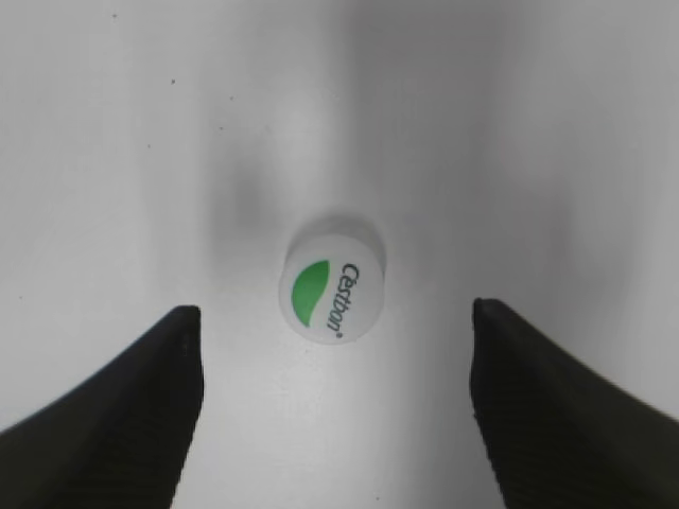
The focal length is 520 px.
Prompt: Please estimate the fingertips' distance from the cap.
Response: I'd put it at 0.029 m.

